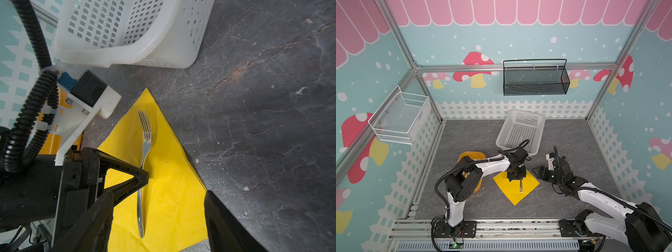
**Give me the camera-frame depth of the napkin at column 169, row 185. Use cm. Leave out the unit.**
18.6

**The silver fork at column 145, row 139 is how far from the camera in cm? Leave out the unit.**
21.6

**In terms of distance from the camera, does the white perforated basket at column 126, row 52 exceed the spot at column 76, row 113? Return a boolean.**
false

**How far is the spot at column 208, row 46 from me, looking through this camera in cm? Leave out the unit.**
18.2

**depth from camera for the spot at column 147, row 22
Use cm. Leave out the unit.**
24.3

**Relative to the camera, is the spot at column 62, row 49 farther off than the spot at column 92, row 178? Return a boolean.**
true

